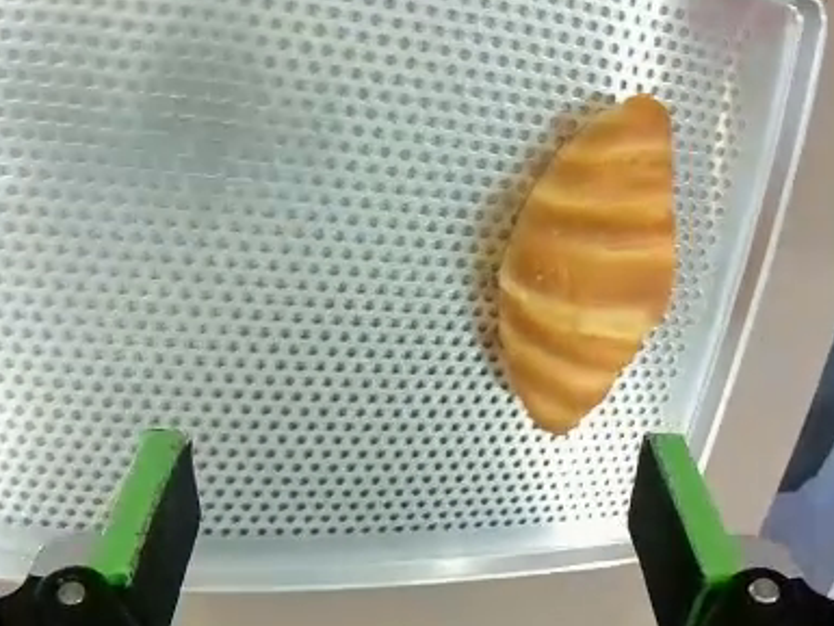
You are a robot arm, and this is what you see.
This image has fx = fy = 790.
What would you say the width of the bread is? Around 68 mm, I'd say.
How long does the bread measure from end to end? I'd say 120 mm.
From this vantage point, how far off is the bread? Around 290 mm.
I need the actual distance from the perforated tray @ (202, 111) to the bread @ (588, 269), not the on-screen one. It's about 154 mm.
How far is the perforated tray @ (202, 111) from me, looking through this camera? 277 mm, roughly.
